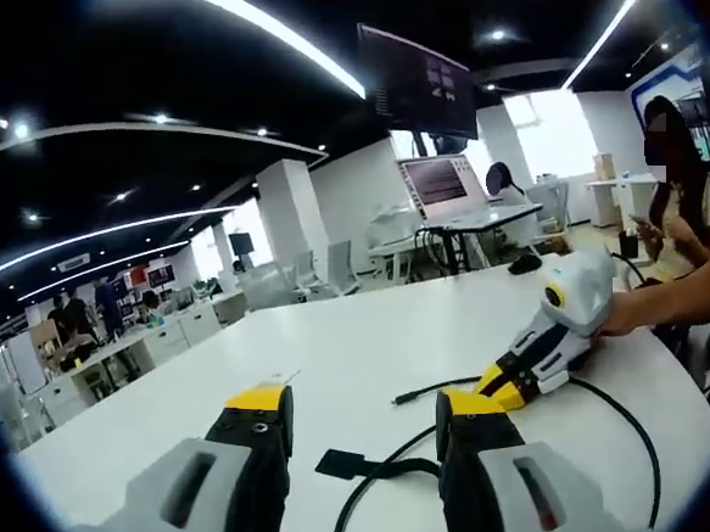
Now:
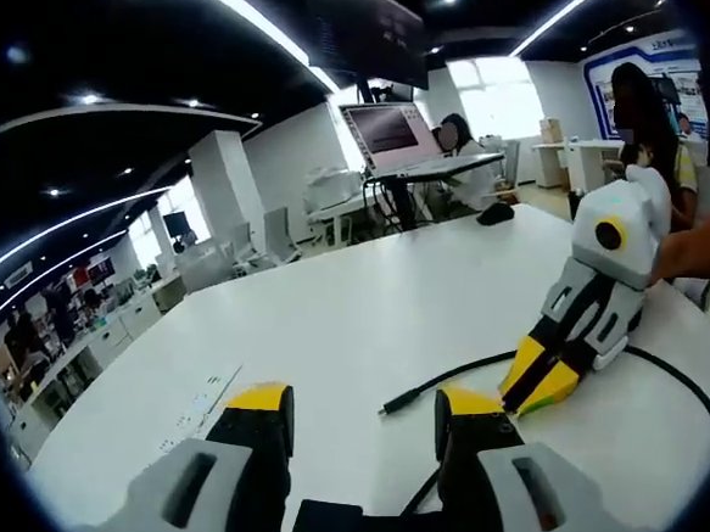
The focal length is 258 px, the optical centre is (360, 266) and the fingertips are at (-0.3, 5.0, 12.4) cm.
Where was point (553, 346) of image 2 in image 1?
[511, 372]
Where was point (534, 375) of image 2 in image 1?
[489, 391]
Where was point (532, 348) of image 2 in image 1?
[494, 372]
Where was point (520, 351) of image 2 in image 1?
[486, 374]
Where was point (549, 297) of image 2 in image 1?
[517, 338]
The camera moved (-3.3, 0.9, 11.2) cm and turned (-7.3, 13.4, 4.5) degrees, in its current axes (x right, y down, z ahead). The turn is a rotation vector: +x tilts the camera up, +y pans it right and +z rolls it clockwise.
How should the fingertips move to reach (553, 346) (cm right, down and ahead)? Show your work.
Match in image 1: (511, 372)
Lens distortion: too large to triangulate
Estimated depth ~ 13.8 cm
Right of the camera ~ 13.7 cm
Down from the camera ~ 5.7 cm
Offset = (right, down, depth) - fingertips = (13.7, 5.7, 13.8) - (-0.3, 5.0, 12.4) = (14.0, 0.7, 1.4) cm
Between the fingers? no
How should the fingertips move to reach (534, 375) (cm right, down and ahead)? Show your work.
Match in image 1: (489, 391)
Lens distortion: large, but it mostly cancels out here
Corrected for the turn = (489, 391) rotated by (7.3, -13.4, -4.5) degrees = (423, 337)
Shift in x = 423 - 534 = -111 px
Pixels from centre = 423 - 360 = 63 px
Depth = (focal length * move right - pixels from centre * move ahead) / shift = (258 * (-3.3) - 63 * 11.2) / (-111) = (-851.4 - 705.6) / (-111) = -1557 / (-111) = 14.0 cm
Right of the camera ~ 12.3 cm
Down from the camera ~ 7.7 cm
Offset = (right, down, depth) - fingertips = (12.3, 7.7, 14.0) - (-0.3, 5.0, 12.4) = (12.6, 2.7, 1.6) cm
Between the fingers? no
